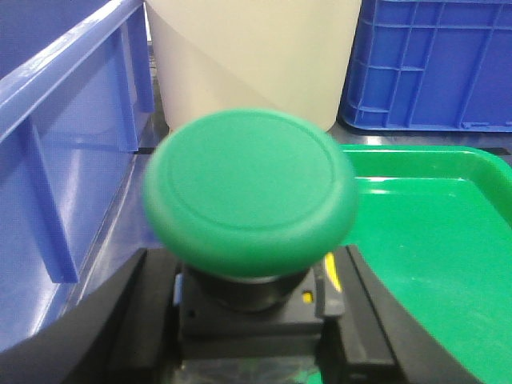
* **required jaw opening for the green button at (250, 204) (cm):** 4.0
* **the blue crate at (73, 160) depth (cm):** 30.3
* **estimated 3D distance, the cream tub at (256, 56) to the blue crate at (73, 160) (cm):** 22.7
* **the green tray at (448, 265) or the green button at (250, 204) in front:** green button
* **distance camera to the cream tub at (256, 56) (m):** 0.434
